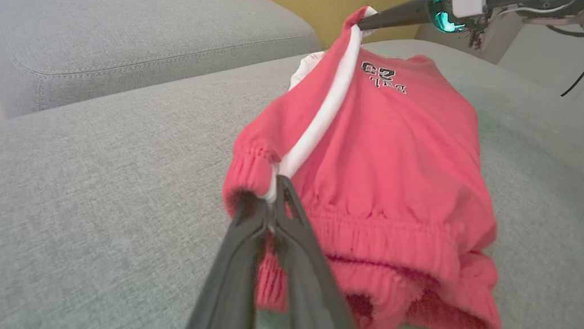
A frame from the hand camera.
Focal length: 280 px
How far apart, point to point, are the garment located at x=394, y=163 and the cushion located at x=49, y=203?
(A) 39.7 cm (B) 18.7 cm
B
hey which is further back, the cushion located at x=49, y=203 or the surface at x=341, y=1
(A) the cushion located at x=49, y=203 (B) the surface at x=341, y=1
B
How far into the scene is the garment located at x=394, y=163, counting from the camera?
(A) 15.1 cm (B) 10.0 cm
A
